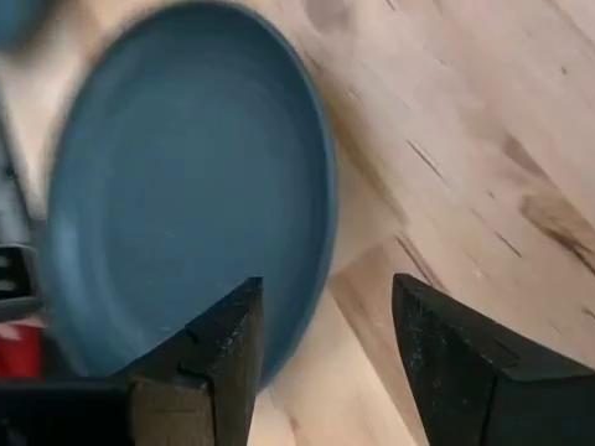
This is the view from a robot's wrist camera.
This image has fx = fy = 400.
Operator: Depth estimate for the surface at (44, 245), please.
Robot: 24.5 cm.
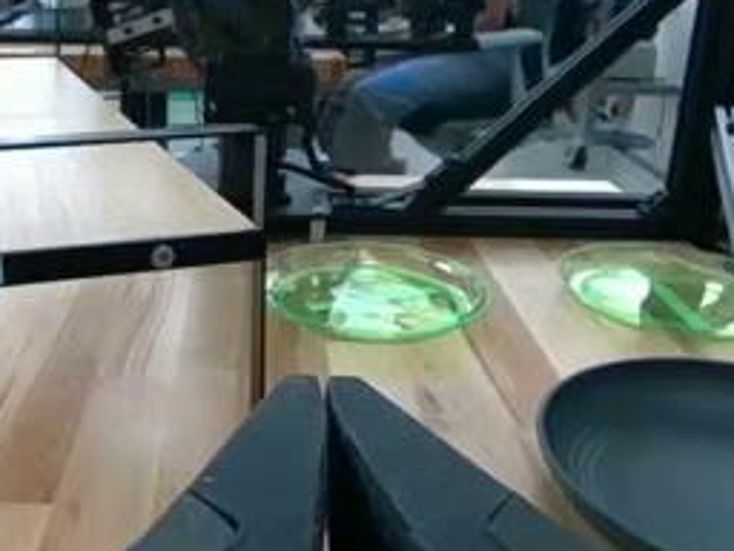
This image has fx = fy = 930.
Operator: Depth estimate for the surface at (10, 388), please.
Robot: 48.8 cm.
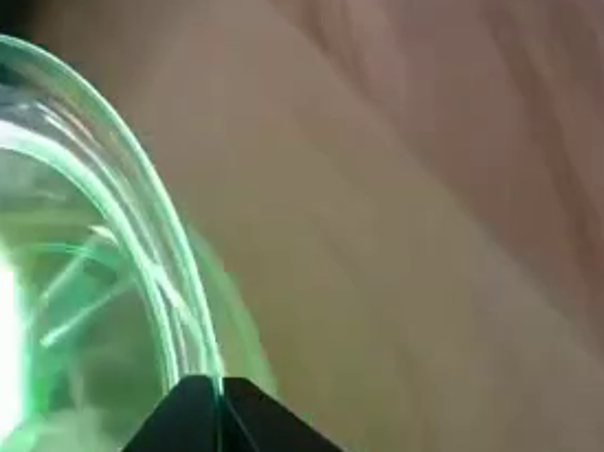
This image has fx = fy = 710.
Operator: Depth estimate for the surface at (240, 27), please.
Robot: 36.5 cm.
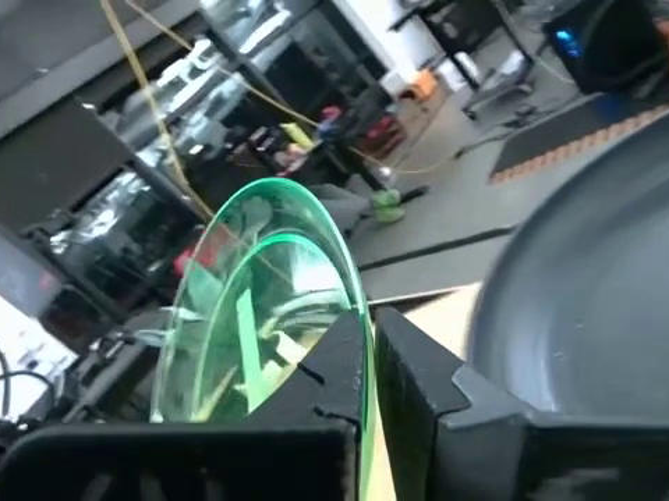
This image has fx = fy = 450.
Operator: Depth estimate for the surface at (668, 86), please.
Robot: 208.7 cm.
